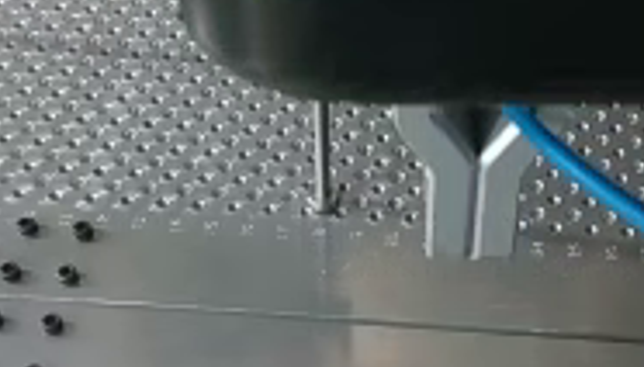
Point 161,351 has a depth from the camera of 20.9 in.
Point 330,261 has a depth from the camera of 22.3 in.
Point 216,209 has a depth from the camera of 23.3 in.
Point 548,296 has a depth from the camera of 21.5 in.
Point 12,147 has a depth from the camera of 24.7 in.
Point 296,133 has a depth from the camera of 24.8 in.
